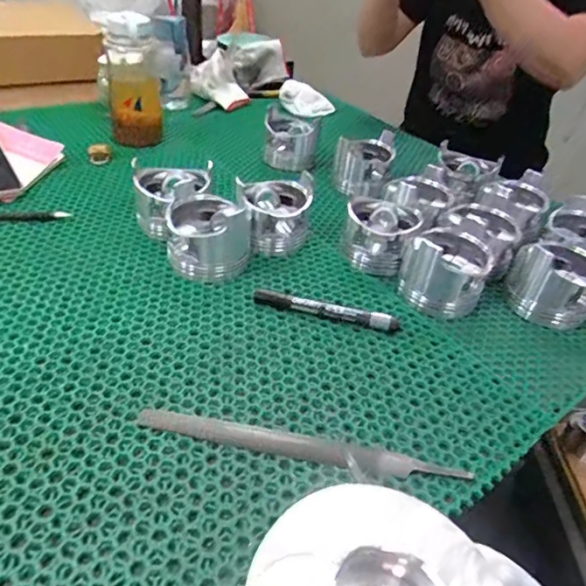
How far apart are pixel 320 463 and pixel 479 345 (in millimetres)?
213

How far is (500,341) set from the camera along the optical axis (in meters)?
0.488

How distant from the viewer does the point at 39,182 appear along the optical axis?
0.644m

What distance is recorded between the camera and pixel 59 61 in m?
0.875

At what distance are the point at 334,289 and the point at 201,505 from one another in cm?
26.8

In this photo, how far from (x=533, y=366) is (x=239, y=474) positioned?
29.3 cm

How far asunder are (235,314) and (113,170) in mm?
343

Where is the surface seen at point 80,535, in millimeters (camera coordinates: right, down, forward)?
(-131, 150, 305)

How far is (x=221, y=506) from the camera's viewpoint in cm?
32.8

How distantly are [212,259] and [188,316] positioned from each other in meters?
0.076

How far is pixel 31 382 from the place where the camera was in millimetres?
391

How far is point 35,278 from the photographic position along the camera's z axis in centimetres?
49.2

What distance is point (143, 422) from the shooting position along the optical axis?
1.218ft

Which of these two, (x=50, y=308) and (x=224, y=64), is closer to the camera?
(x=50, y=308)

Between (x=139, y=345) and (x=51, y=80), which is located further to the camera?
(x=51, y=80)

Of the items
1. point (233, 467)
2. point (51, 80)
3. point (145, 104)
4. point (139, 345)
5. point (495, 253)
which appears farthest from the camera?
point (51, 80)

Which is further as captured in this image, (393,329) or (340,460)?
(393,329)

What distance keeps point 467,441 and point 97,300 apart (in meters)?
0.354

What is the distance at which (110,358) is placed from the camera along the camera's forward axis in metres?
0.420

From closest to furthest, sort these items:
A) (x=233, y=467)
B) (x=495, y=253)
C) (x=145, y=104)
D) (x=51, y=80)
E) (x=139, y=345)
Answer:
1. (x=233, y=467)
2. (x=139, y=345)
3. (x=495, y=253)
4. (x=145, y=104)
5. (x=51, y=80)

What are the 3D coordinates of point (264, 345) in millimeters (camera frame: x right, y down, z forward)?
(-26, 47, 449)

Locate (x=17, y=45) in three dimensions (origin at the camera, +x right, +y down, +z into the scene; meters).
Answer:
(-0.472, -0.426, 0.849)

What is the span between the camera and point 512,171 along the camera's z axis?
118.9 cm
